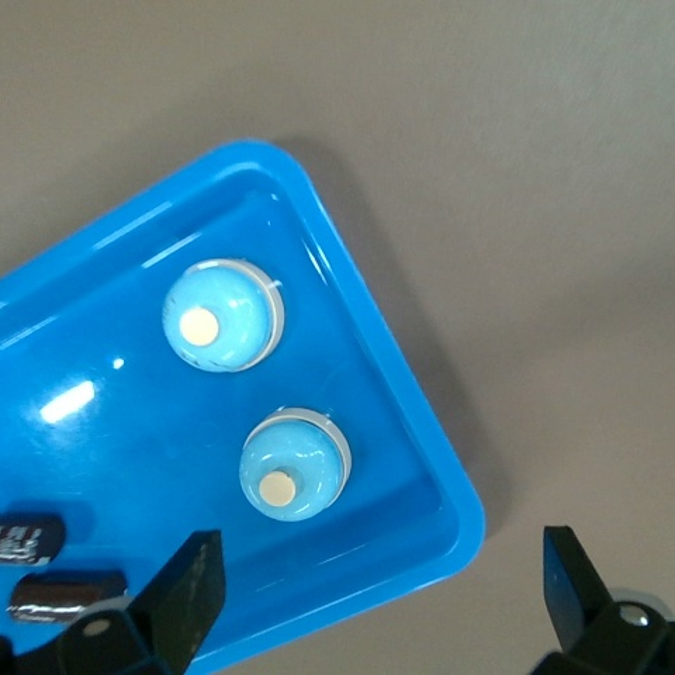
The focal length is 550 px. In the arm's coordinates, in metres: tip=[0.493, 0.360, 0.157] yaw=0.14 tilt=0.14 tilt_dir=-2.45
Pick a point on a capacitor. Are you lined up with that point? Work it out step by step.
Capacitor: at (16, 536)
Spot straight below the gripper: (425, 407)
Gap right in the image: about -0.254 m
Gap up in the image: about -0.089 m
Image right, in the arm's axes = (cos(yaw), sin(yaw)) = (cos(0.14), sin(0.14)) = (0.990, 0.140)
Image up, in the arm's axes = (-sin(yaw), cos(yaw)) = (-0.140, 0.990)
Move = gap right * image right + gap up * image up = -0.254 * (0.990, 0.140) + (-0.089) * (-0.140, 0.990) = (-0.239, -0.124) m
New position = tip + move = (0.493, 0.360) + (-0.239, -0.124) = (0.254, 0.236) m
Distance to move = sqrt((-0.239)^2 + (-0.124)^2) = 0.269 m
Lined up (within 0.02 m)? 0.269 >= 0.02, so no
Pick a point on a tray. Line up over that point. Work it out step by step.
Tray: at (79, 422)
Spot straight below the gripper: (425, 407)
Gap right in the image: about -0.223 m
Gap up in the image: about -0.024 m
Image right, in the arm's axes = (cos(yaw), sin(yaw)) = (cos(0.14), sin(0.14)) = (0.990, 0.140)
Image up, in the arm's axes = (-sin(yaw), cos(yaw)) = (-0.140, 0.990)
Move = gap right * image right + gap up * image up = -0.223 * (0.990, 0.140) + (-0.024) * (-0.140, 0.990) = (-0.217, -0.055) m
New position = tip + move = (0.493, 0.360) + (-0.217, -0.055) = (0.276, 0.305) m
Distance to move = sqrt((-0.217)^2 + (-0.055)^2) = 0.224 m
Already lined up (within 0.02 m)? 0.224 >= 0.02, so no
